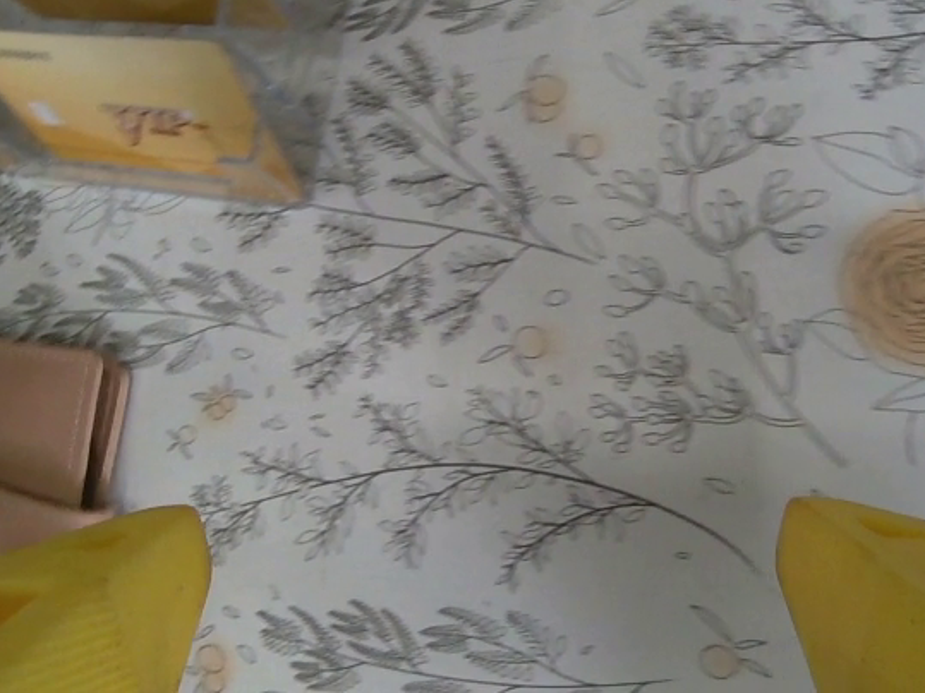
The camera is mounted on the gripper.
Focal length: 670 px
Robot, is the floral-print table cover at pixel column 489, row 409 under 4 cm from your finger tips?
Answer:
No.
I want to know how far the wallet is from the camera. Report lengths in cm. Leave out the unit.
Answer:
19.8
Say whether the wallet is left of the gripper.
Answer:
Yes.
